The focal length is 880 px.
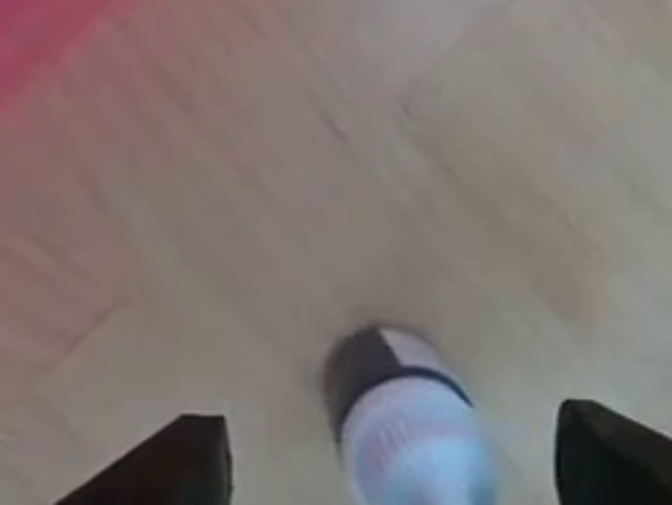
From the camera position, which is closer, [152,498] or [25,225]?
[152,498]

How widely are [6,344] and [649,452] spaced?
0.091 metres

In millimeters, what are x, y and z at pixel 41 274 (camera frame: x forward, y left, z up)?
(127, 44, -3)

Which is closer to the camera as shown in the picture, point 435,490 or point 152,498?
point 152,498

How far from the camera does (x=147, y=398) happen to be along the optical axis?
13.2 centimetres

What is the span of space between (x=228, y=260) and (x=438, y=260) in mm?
32

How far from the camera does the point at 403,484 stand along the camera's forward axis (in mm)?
114

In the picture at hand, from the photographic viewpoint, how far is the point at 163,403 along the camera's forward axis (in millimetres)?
133

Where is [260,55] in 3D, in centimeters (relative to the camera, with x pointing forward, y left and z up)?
(12.5, 1.1, 2.8)

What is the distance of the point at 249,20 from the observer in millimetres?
124

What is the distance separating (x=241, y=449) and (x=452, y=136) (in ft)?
0.189

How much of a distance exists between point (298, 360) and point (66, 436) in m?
0.038

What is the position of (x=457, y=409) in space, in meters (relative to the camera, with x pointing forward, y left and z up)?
(0.122, -0.017, -0.022)

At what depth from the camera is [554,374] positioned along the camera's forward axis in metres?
0.137

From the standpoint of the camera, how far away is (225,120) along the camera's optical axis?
0.413ft

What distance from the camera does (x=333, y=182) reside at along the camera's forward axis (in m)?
0.129

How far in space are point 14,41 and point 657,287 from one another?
0.335 feet

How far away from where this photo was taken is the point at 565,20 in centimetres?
12.8

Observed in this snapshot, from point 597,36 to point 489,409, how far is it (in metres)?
0.058

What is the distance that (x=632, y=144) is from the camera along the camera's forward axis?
0.433ft
